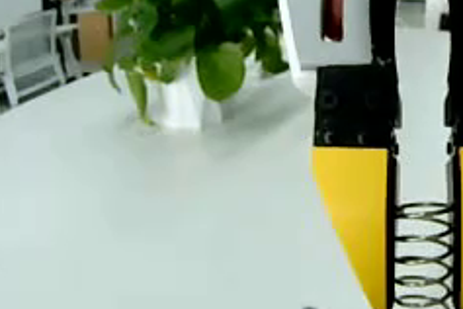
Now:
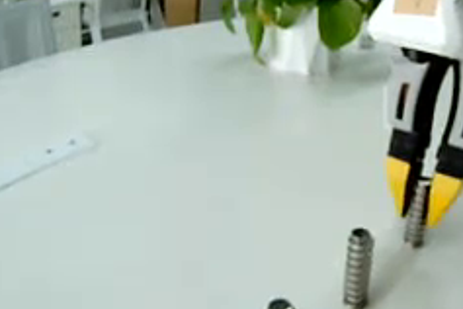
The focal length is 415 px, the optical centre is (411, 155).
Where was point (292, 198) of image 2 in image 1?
out of view
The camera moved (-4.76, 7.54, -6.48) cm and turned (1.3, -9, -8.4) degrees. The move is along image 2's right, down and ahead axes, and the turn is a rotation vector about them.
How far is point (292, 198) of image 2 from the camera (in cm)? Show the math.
In image 1: out of view, so can't triangulate
Depth by eye ≈ 36.0 cm
